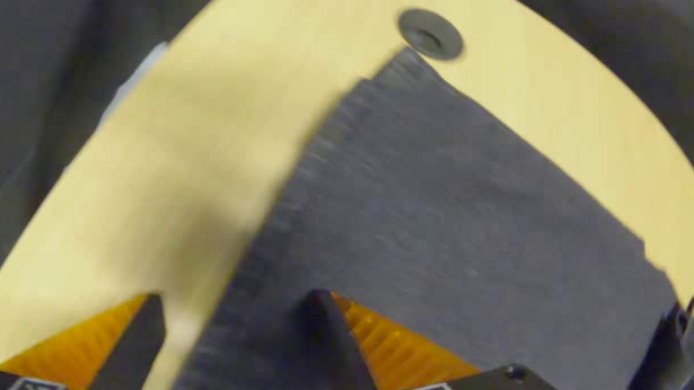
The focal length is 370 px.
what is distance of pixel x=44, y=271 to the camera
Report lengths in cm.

about 13.4 cm

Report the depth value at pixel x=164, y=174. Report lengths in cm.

about 16.9 cm

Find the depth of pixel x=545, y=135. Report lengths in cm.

about 27.5 cm

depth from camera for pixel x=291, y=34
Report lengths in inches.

about 8.7 in

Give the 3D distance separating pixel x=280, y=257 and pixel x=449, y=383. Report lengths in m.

about 0.106 m

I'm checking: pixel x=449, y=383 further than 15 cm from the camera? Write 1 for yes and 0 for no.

0

